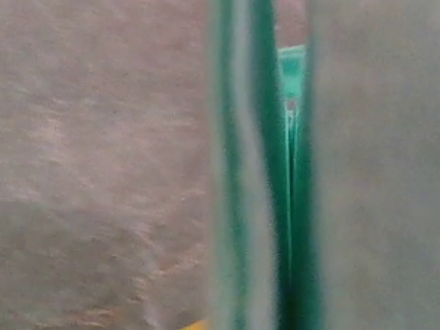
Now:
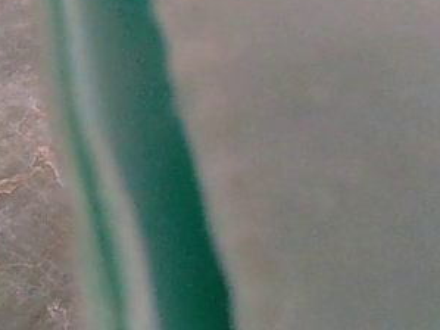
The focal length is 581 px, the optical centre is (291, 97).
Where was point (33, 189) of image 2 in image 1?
[121, 324]
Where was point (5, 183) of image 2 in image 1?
[96, 314]
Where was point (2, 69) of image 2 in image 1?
[118, 188]
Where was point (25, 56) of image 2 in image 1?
[142, 177]
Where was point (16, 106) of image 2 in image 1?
[124, 230]
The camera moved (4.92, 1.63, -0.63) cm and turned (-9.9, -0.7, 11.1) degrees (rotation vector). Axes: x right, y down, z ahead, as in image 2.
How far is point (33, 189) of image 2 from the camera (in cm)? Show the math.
Same point in image 1: (121, 324)
Lens distortion: small
With the camera's turn undone = (121, 324) rotated by (9.9, 0.7, -11.1) degrees = (172, 240)
Shift in x = 172 − 33 = 139 px
Pixels from centre = 172 − 291 = -119 px
Depth = (focal length × move right − pixels from centre × move ahead) / shift = (581 × 4.92 − (-119) × (-0.63)) / 139 = (2858.52 − 74.97) / 139 = 2783.55 / 139 = 20.0 cm
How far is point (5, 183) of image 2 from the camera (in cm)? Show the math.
Same point in image 1: (96, 314)
Lens distortion: small
With the camera's turn undone = (96, 314) rotated by (9.9, 0.7, -11.1) degrees = (147, 236)
Shift in x = 147 − 5 = 142 px
Pixels from centre = 147 − 291 = -144 px
Depth = (focal length × move right − pixels from centre × move ahead) / shift = (581 × 4.92 − (-144) × (-0.63)) / 142 = (2858.52 − 90.72) / 142 = 2767.8 / 142 = 19.5 cm
